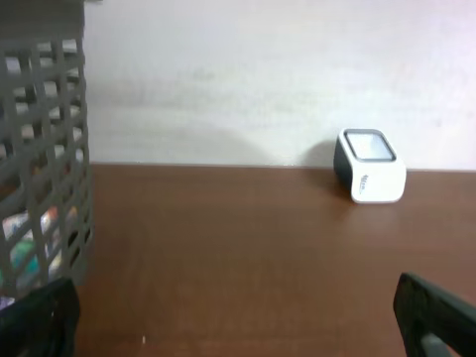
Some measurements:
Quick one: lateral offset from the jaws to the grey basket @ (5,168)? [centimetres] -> Left by 13.2 centimetres.
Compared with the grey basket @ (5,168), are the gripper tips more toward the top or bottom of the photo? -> Bottom.
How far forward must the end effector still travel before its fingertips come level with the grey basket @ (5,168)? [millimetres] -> About 94 millimetres.
